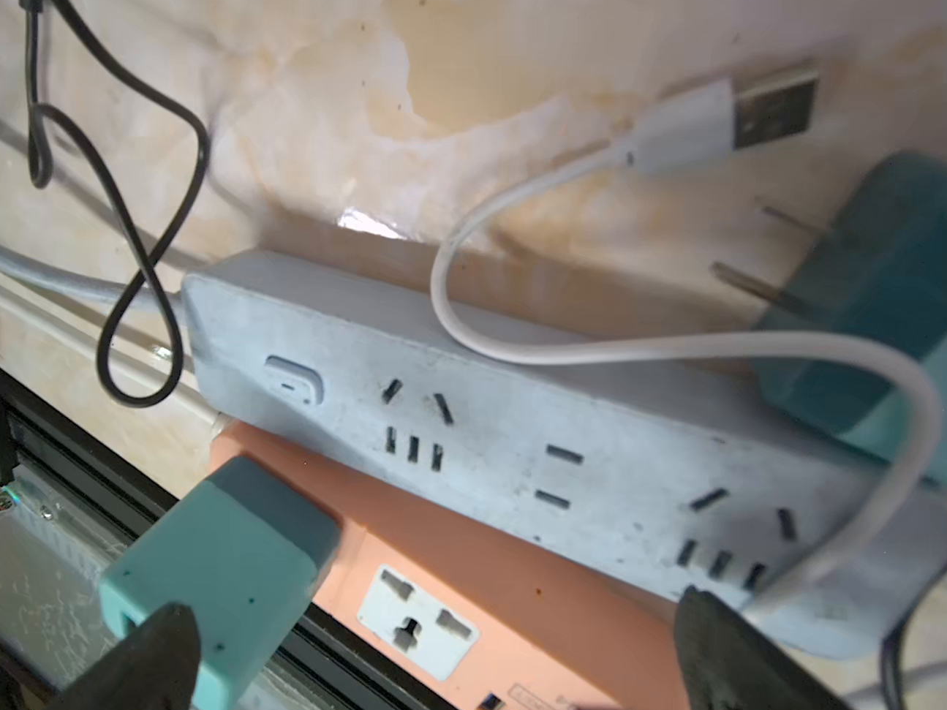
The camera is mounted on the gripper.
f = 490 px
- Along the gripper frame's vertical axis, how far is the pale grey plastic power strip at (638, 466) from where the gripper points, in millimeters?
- The TCP, moving up or down in the tool frame to center on the pale grey plastic power strip at (638, 466), needs to go 21 mm up.
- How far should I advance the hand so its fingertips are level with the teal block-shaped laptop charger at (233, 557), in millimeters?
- In the gripper's forward direction, the gap from the tips to the teal block-shaped laptop charger at (233, 557) measures 28 mm.
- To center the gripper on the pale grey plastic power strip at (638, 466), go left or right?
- Horizontally, the pale grey plastic power strip at (638, 466) is offset from the gripper to the right.
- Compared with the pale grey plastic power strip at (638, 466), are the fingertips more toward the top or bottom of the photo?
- The fingertips are nearer the bottom of the photo than the pale grey plastic power strip at (638, 466).
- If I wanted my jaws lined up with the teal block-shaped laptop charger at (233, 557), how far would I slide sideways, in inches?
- Relative to the jaws, the side-to-side position of the teal block-shaped laptop charger at (233, 557) is 2.1 in to the left.
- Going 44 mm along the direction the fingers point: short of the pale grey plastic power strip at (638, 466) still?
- No.
